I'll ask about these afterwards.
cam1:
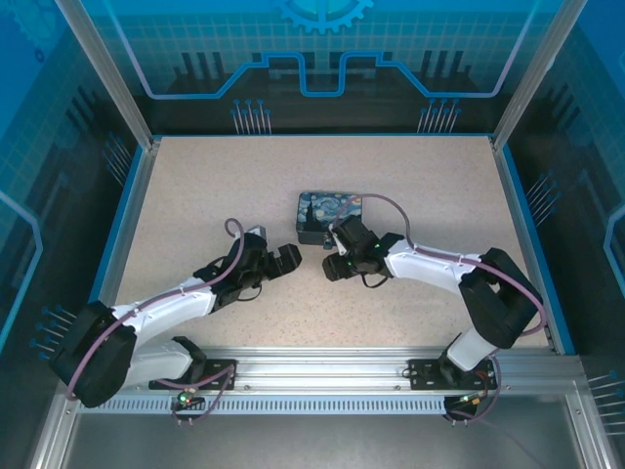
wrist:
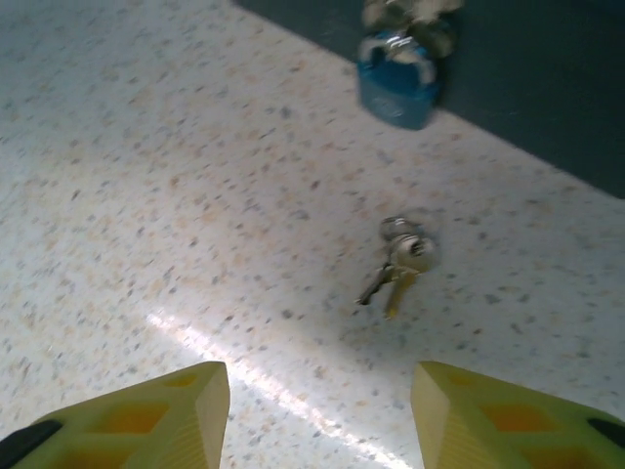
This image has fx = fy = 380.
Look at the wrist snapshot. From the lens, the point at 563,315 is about 12 centimeters away.
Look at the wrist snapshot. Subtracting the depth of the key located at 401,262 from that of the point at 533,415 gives -6 centimeters.
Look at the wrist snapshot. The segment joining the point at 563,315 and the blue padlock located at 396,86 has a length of 9 centimeters.
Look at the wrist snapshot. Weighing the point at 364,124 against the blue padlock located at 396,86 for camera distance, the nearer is the blue padlock located at 396,86.
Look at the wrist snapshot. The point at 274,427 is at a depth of 14 centimeters.
